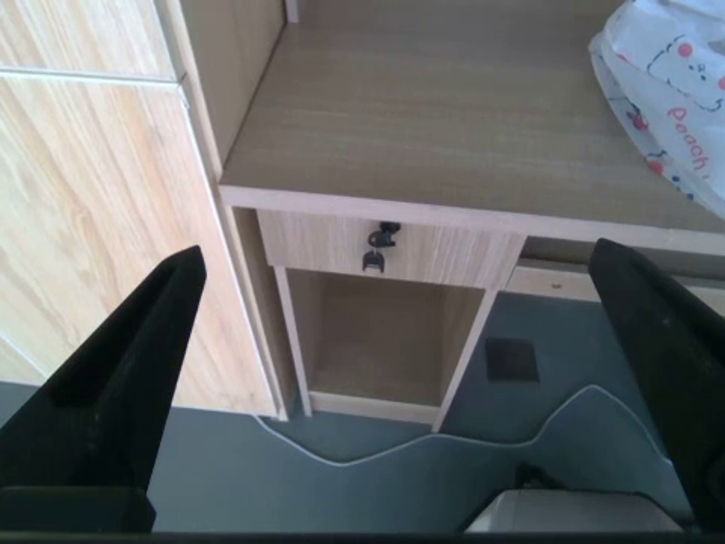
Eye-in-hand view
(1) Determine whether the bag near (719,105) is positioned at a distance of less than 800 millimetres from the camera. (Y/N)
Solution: Y.
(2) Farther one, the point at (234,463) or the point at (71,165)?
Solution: The point at (234,463).
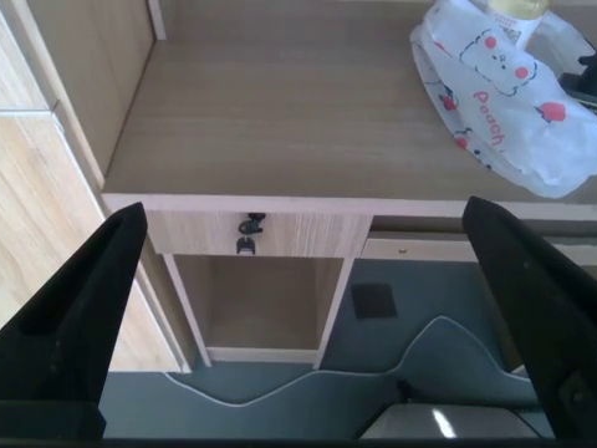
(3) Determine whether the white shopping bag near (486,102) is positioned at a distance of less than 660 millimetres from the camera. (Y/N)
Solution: Y.
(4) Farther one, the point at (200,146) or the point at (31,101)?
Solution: The point at (200,146).
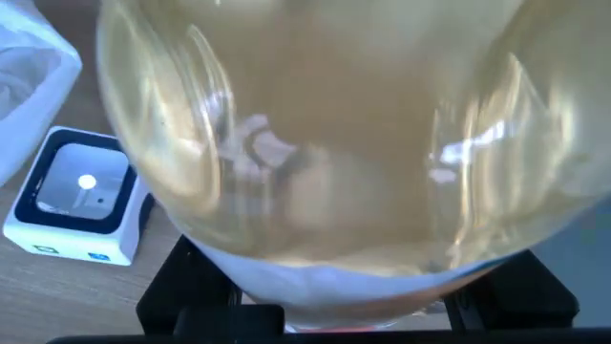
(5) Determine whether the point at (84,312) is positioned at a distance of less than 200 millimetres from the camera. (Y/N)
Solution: N.
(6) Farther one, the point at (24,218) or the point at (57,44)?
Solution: The point at (57,44).
